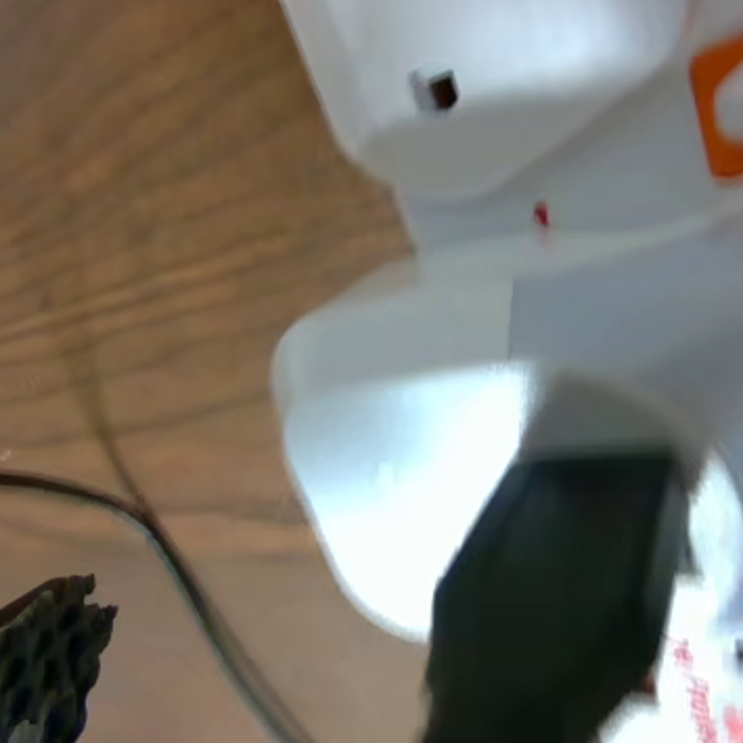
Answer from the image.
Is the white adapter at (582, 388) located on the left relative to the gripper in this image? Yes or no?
No.

